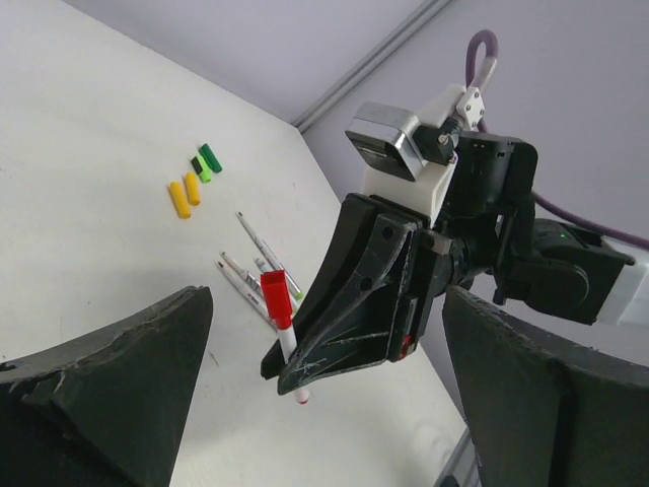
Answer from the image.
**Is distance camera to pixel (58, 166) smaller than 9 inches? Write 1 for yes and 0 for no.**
0

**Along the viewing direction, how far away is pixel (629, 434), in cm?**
5.7 centimeters

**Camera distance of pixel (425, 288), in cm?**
24.4 centimeters

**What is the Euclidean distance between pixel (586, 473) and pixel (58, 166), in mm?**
395 millimeters

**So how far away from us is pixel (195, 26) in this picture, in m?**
0.609 meters

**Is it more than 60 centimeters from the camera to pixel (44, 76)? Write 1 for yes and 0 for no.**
0

